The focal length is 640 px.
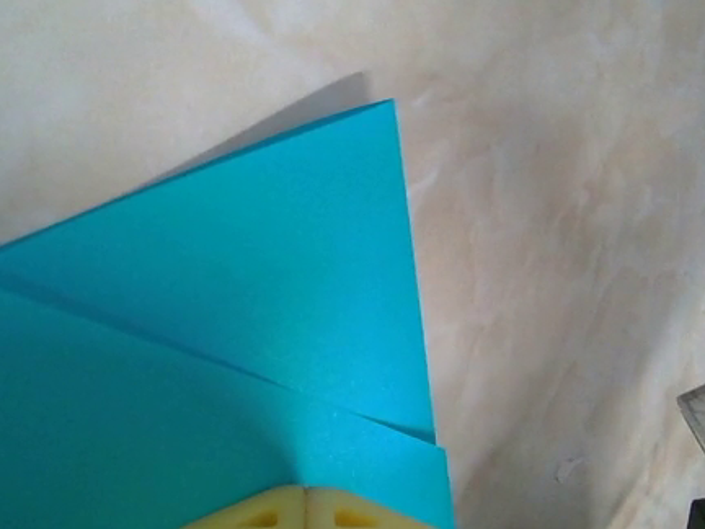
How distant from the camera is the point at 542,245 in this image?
14.0 cm

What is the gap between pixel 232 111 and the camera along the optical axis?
76mm

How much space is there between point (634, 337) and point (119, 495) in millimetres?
165

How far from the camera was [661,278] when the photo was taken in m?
0.202

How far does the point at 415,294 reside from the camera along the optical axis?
0.100 meters

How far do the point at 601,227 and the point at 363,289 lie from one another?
0.093 metres

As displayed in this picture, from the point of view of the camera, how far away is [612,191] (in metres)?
0.164

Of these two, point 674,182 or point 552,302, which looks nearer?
point 552,302

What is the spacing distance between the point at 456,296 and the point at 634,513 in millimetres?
149

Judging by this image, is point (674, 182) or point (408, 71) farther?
point (674, 182)

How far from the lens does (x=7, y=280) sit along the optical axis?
0.189 ft

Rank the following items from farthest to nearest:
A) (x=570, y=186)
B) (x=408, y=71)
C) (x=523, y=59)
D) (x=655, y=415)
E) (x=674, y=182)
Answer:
(x=655, y=415) > (x=674, y=182) > (x=570, y=186) > (x=523, y=59) > (x=408, y=71)

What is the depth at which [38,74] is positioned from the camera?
0.059 metres

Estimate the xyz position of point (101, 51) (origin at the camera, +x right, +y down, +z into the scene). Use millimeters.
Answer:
(-25, -21, 63)

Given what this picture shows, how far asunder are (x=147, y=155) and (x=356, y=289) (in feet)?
0.114

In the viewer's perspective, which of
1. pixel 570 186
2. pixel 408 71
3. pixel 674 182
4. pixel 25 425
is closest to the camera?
pixel 25 425

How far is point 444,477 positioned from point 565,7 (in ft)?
0.310

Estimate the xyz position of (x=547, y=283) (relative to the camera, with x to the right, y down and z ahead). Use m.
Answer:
(0.043, 0.004, 0.145)

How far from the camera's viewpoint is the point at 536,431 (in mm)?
153

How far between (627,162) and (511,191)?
0.187ft

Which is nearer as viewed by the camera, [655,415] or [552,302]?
[552,302]

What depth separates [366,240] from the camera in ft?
0.295

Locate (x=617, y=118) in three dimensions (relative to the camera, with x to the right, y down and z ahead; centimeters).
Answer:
(6.3, -3.5, 16.0)
